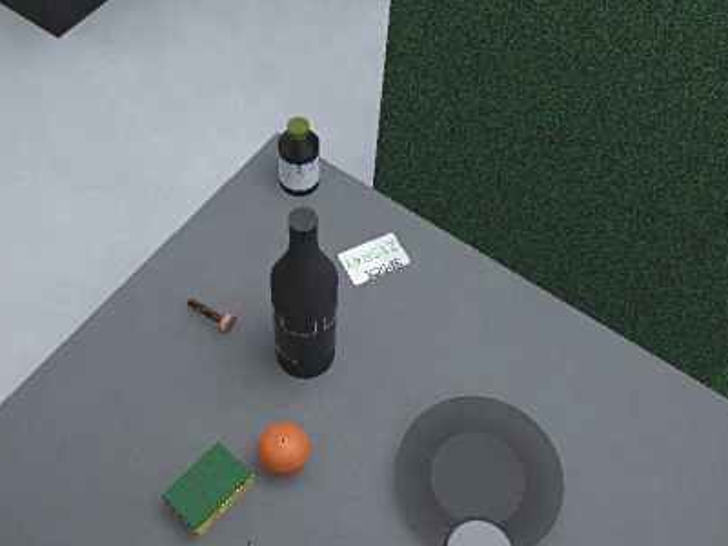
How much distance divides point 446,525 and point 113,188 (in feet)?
4.687

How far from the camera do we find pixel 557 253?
1.639 metres

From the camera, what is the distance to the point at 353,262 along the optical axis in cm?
118.5

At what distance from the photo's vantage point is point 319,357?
1049 millimetres

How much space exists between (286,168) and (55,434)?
18.11 inches

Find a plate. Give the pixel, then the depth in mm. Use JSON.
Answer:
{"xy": [479, 470], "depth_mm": 1038}

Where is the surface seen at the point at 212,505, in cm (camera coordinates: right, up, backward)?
(-17.1, -26.1, -96.8)

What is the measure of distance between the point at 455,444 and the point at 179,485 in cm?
33.2

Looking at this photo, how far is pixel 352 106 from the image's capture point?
90.61 inches

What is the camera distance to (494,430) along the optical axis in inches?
41.83

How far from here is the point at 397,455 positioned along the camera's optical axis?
1.029 m

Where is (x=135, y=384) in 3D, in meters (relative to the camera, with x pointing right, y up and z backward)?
(-0.288, -0.141, -1.076)

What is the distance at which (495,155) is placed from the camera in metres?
1.543

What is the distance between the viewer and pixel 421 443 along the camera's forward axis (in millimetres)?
1044
